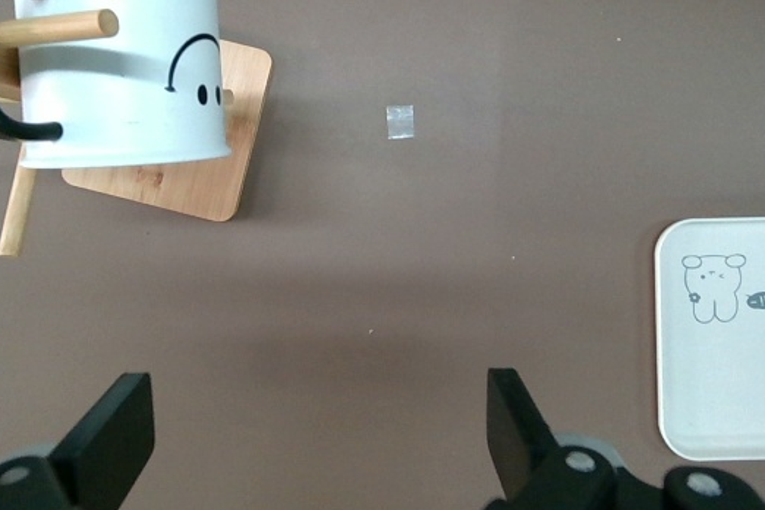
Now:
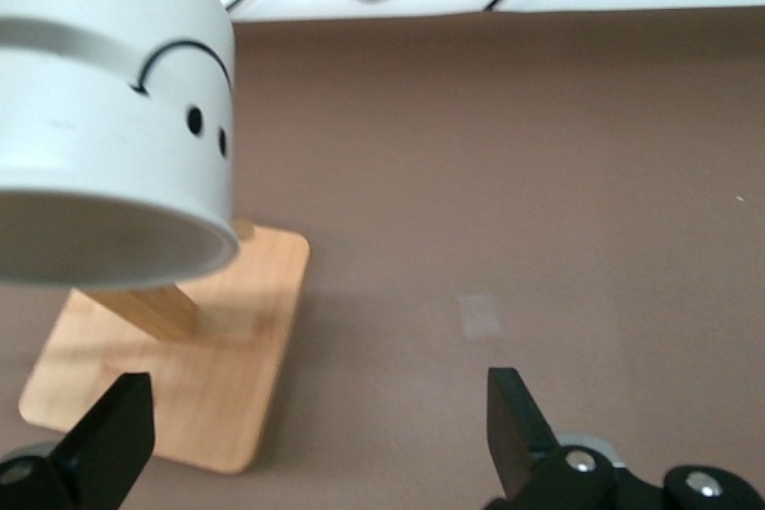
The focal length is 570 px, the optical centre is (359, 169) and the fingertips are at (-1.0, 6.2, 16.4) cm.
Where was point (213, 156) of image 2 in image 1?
[215, 112]
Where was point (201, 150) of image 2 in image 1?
[208, 114]
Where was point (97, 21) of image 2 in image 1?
[139, 46]
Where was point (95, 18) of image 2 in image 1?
[138, 43]
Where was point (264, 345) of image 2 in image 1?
[239, 138]
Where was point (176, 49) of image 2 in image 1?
[186, 48]
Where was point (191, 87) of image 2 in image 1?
[197, 71]
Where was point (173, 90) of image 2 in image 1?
[188, 79]
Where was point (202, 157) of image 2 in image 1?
[210, 118]
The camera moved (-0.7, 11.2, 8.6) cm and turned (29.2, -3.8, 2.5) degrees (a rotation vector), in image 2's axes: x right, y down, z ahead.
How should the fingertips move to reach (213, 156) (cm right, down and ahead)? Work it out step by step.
In image 1: (215, 112)
Lens distortion: small
With the camera's turn undone = (215, 112) rotated by (-29.2, 3.8, -2.5) degrees = (249, 422)
Disparity in y = 422 − 156 = 266 px
Pixels from centre = 422 − 169 = 253 px
Depth = (focal length × move down − pixels from centre × move ahead) ÷ disparity = (570 × 11.2 − 253 × 8.6) ÷ 266 = (6384 − 2175.8) ÷ 266 = 4208.2 ÷ 266 = 15.8 cm
Right of the camera = (x − centre x) × depth ÷ focal length = (213 − 359) × 15.8 ÷ 570 = -4.0 cm
Down from the camera = (y − centre y) × depth ÷ focal length = (156 − 169) × 15.8 ÷ 570 = -0.4 cm
Offset = (right, down, depth) − fingertips = (-4.0, -0.4, 15.8) − (-1.0, 6.2, 16.4) = (-3.0, -6.6, -0.6) cm
Between the fingers? no
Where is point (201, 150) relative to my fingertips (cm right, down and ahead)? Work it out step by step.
In image 1: (208, 114)
Lens distortion: small
With the camera's turn undone = (208, 114) rotated by (-29.2, 3.8, -2.5) degrees = (241, 424)
Disparity in y = 424 − 150 = 274 px
Pixels from centre = 424 − 169 = 255 px
Depth = (focal length × move down − pixels from centre × move ahead) ÷ disparity = (570 × 11.2 − 255 × 8.6) ÷ 274 = (6384 − 2193) ÷ 274 = 4191 ÷ 274 = 15.3 cm
Right of the camera = (x − centre x) × depth ÷ focal length = (201 − 359) × 15.3 ÷ 570 = -4.2 cm
Down from the camera = (y − centre y) × depth ÷ focal length = (150 − 169) × 15.3 ÷ 570 = -0.5 cm
Offset = (right, down, depth) − fingertips = (-4.2, -0.5, 15.3) − (-1.0, 6.2, 16.4) = (-3.2, -6.7, -1.1) cm
Between the fingers? no
